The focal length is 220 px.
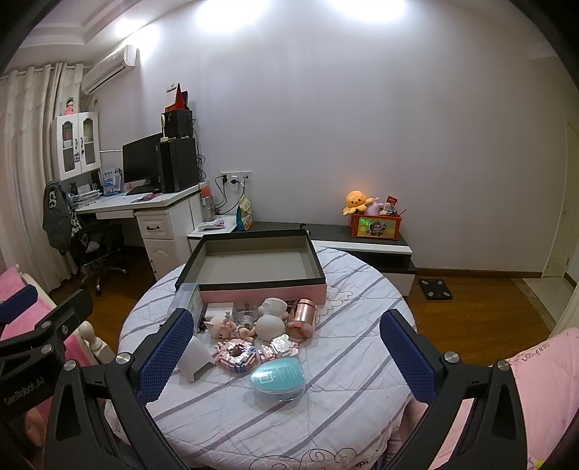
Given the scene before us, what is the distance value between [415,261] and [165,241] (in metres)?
1.87

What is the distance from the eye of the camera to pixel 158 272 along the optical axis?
1.44 metres

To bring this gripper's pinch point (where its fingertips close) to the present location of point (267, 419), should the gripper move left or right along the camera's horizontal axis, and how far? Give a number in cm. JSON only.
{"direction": "left", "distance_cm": 2.2}

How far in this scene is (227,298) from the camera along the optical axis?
1.264 ft

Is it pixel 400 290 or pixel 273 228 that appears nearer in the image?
pixel 400 290

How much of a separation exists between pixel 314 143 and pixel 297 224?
589 millimetres

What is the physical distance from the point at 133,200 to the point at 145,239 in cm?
31.6

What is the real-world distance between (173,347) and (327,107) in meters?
1.57

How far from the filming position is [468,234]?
140.9 centimetres

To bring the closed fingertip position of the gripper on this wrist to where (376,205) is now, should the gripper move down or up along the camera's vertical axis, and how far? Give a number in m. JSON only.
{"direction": "up", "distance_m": 0.311}

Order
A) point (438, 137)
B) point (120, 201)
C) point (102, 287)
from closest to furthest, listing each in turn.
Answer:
point (438, 137), point (120, 201), point (102, 287)

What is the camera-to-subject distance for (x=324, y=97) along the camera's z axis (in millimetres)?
1236

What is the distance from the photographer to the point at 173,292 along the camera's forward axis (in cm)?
43.5

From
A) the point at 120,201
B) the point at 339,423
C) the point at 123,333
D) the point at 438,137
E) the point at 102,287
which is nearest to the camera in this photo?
the point at 339,423

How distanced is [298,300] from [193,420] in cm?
25.3

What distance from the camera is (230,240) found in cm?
58.4

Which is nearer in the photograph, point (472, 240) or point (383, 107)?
point (383, 107)

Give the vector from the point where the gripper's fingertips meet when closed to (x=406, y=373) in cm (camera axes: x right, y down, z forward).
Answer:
(5.1, 1.7, -5.5)

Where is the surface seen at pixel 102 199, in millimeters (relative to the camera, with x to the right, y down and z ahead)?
(-1801, -486, 1621)

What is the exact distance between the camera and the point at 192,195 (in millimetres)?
1453

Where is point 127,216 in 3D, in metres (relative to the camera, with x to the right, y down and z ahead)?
(-1.085, -0.220, 1.253)

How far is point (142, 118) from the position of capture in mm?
1456

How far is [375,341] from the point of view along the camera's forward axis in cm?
31.2

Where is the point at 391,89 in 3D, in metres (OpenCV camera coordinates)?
(0.723, -1.084, 1.114)

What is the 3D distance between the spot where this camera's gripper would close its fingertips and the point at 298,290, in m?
0.26

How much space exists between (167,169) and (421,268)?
2.08 metres

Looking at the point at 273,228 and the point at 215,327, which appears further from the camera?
the point at 273,228
